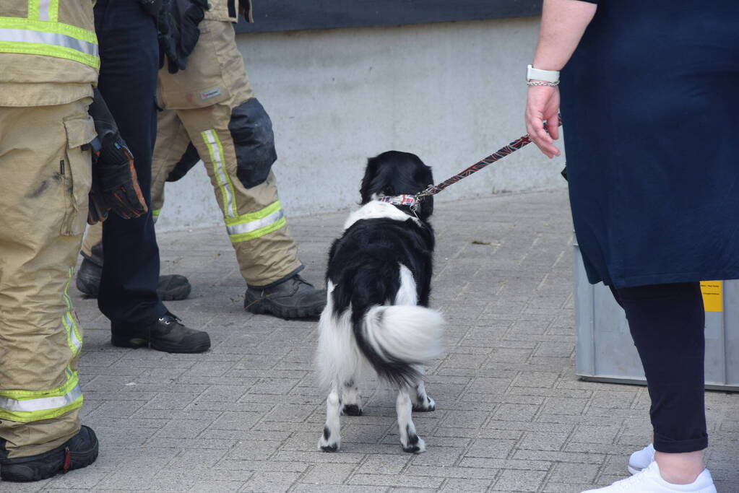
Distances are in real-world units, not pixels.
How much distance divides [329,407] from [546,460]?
78 cm

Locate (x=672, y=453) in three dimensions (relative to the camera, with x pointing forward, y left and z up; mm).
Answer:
(5961, -852, -582)

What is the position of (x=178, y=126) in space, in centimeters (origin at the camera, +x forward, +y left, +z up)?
(1108, 100, 63)

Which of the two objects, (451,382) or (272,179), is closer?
(451,382)

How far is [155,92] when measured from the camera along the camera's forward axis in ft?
29.7

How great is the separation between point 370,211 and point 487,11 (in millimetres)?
7705

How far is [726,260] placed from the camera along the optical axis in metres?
5.66

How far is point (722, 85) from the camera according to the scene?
5500 millimetres

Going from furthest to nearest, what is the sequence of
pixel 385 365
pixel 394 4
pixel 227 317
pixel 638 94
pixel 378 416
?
pixel 394 4, pixel 227 317, pixel 378 416, pixel 385 365, pixel 638 94

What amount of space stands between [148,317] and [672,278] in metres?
4.27

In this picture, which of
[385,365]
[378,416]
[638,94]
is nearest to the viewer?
[638,94]

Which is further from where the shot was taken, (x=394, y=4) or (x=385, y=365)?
(x=394, y=4)

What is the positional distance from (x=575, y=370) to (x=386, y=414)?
1.08 metres

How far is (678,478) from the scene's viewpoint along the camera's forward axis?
5.98 m

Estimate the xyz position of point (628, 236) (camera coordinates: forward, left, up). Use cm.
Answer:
(571, -70, 3)

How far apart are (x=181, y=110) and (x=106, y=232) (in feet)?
4.46

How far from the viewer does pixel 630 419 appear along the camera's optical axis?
776cm

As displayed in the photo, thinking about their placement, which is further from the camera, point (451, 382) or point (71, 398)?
point (451, 382)

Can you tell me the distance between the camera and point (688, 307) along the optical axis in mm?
5836

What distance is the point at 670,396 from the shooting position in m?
5.89

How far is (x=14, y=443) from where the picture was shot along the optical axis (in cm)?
673

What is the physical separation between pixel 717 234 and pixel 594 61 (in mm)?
561

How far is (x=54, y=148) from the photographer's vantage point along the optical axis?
6.42 meters
